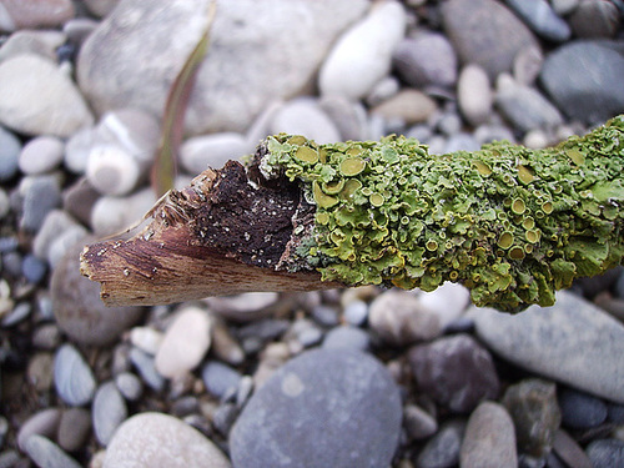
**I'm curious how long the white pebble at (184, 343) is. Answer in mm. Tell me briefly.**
Taking its longest dimension, the white pebble at (184, 343) measures about 19 millimeters.

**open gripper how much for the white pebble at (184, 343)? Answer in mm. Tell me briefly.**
From the image, the width of the white pebble at (184, 343) is estimated at 11 millimeters.

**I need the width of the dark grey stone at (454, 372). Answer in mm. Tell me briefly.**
The span of the dark grey stone at (454, 372) from edge to edge is 23 millimeters.

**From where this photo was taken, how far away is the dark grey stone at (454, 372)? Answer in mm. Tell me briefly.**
The depth of the dark grey stone at (454, 372) is 132 millimeters.

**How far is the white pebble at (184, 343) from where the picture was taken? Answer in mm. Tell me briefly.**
The white pebble at (184, 343) appears at a camera distance of 142 millimeters.

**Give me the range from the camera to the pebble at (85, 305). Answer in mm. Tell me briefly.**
The estimated depth of the pebble at (85, 305) from the camera is 143 millimeters.

